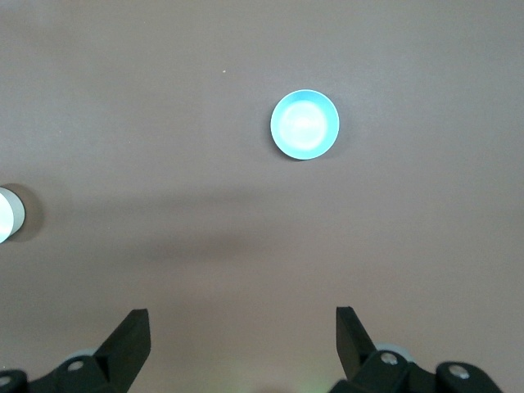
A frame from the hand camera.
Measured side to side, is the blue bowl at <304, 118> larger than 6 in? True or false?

false

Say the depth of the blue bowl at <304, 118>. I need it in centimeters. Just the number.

58.8

